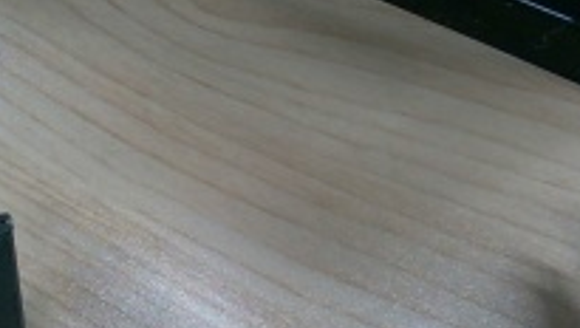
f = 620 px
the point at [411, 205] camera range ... 11.0 centimetres
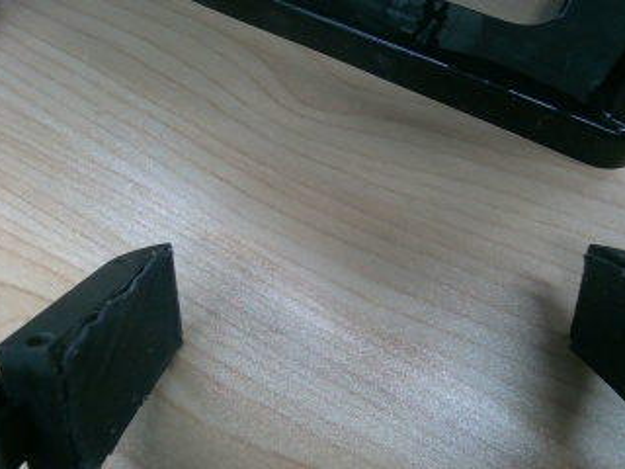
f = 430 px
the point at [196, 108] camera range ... 13.2 centimetres
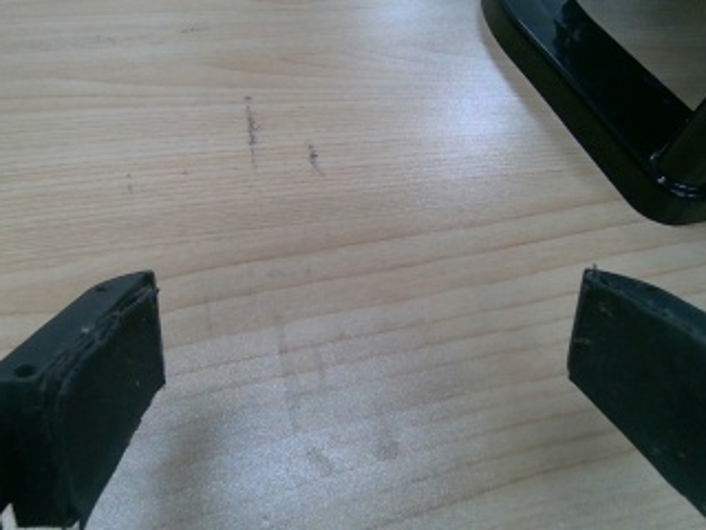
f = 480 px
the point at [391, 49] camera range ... 21.9 centimetres
